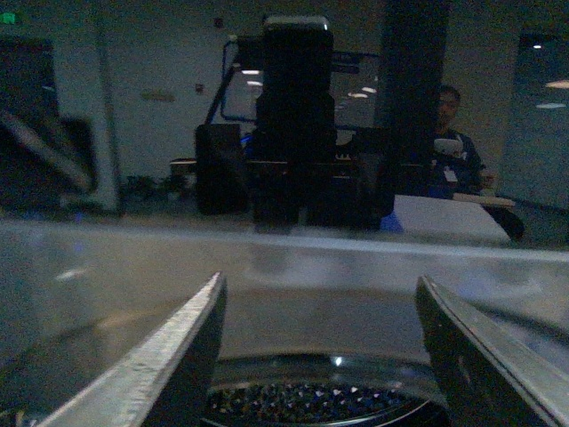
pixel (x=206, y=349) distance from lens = 8.2 centimetres
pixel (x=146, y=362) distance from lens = 6.5 centimetres
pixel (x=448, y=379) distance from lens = 8.2 centimetres
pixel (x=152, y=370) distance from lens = 6.3 centimetres
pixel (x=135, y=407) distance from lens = 5.7 centimetres
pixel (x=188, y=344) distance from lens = 7.0 centimetres
